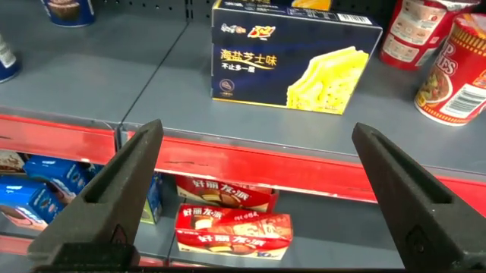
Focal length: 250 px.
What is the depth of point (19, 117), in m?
0.273
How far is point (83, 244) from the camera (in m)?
0.061
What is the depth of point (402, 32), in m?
0.396
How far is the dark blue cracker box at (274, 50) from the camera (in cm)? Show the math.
Real size ≈ 16.8 cm
Edge pixels: (211, 43), (368, 62)
Size in the image = sqrt((368 - 211)^2 + (62 - 43)^2) = 158 px
Distance from the camera = focal length * real size / size in the image = 250 * 16.8 / 158 = 26.6 cm
